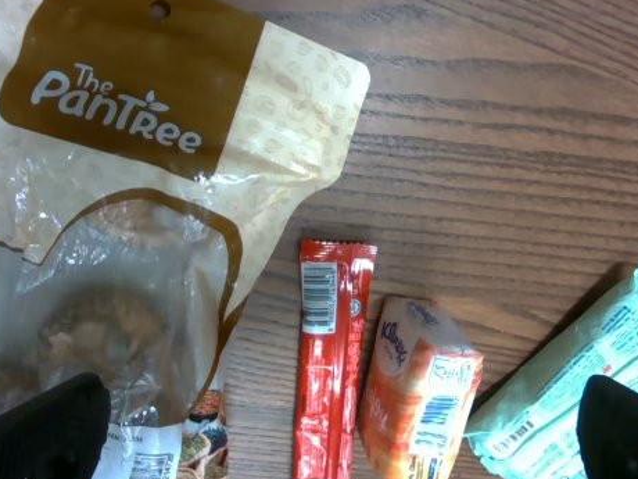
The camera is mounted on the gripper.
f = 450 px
Query: Measured only along the gripper's pointing direction, how far away from the fingertips is the orange packet at [425, 372]?
A. 6 cm
B. 3 cm
Result: A
Query: Quick sanity check: is the red stick pack closer than 20 cm to the end effector tips?
A. Yes
B. No
Result: A
Query: Tool tip moves 20 cm along its heading. Still short of the teal packet at [624, 343] afterwards?
A. No
B. Yes
Result: A
Query: The orange packet at [425, 372]: left or right of the hand?
A. left
B. right
Result: B
